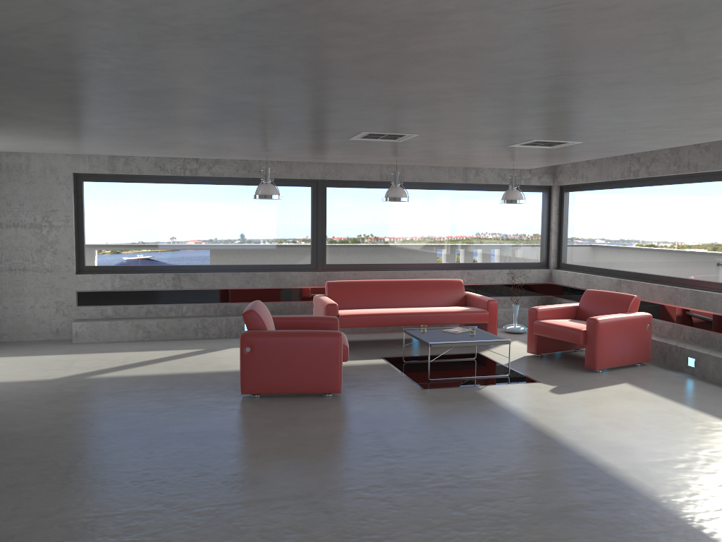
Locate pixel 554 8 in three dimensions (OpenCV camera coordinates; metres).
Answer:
(0.75, -1.02, 2.43)

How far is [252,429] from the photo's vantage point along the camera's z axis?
541cm

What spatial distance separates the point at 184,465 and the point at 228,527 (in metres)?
1.06

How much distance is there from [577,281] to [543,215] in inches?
57.6

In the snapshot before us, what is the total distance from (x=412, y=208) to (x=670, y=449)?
6.36m

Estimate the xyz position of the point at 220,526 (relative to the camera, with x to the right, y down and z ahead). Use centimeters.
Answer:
(-83, 151, 370)

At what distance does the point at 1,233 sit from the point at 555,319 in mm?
7908

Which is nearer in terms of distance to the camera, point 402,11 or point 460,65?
point 402,11

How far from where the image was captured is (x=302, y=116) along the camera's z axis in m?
5.06

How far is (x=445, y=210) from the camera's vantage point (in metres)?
10.8

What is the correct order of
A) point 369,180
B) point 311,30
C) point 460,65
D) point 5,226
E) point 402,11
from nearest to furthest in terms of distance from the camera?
point 402,11 < point 311,30 < point 460,65 < point 5,226 < point 369,180

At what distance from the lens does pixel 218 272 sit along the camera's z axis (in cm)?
985

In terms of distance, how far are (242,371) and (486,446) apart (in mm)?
2576

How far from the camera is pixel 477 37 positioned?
283 cm

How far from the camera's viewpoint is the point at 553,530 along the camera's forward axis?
3692 mm

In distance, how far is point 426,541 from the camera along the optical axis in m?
3.55

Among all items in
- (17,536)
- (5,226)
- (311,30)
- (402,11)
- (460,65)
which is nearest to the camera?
(402,11)

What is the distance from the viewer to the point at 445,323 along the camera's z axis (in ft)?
29.4

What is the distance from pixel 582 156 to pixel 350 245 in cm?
405

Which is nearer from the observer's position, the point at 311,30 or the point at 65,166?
the point at 311,30

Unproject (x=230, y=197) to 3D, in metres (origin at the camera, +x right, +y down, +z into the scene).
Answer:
(-2.06, -1.16, 9.89)

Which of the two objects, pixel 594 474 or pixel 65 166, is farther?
pixel 65 166

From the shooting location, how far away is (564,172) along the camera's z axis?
35.4ft
